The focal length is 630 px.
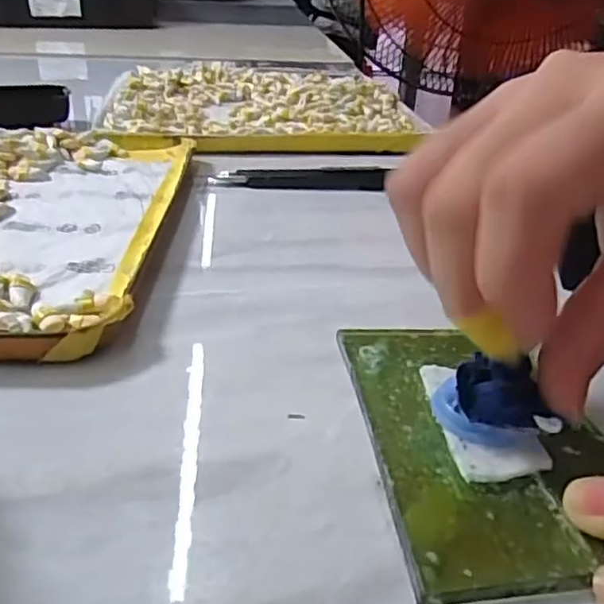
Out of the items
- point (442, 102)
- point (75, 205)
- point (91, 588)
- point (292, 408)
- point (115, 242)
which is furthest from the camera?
point (442, 102)

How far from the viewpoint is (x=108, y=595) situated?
13.4cm

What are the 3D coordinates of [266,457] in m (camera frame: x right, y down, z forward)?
(-0.010, 0.042, 0.172)

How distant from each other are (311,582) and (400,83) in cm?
83.1

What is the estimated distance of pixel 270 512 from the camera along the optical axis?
155mm

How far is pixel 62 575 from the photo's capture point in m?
0.137

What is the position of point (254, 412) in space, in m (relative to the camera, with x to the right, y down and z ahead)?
(-0.014, 0.033, 0.191)

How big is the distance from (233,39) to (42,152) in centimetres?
79.5

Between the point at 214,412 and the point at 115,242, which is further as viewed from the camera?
the point at 115,242

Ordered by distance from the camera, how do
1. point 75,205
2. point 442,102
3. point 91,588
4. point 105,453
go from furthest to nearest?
point 442,102, point 75,205, point 105,453, point 91,588

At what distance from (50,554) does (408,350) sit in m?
0.124

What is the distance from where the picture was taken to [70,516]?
0.496ft

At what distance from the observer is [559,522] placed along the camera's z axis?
0.151 metres

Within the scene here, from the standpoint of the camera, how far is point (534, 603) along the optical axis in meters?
0.137

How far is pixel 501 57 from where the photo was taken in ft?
2.683

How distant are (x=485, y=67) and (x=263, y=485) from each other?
31.98 inches

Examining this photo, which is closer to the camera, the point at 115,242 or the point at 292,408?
the point at 292,408

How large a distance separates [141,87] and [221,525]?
0.461 m

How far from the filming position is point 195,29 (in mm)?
1048

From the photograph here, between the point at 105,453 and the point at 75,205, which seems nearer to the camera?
the point at 105,453

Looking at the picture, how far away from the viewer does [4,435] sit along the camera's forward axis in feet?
0.574

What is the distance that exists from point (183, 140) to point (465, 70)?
22.60 inches

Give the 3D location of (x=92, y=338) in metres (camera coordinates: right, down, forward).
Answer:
(-0.068, 0.012, 0.202)
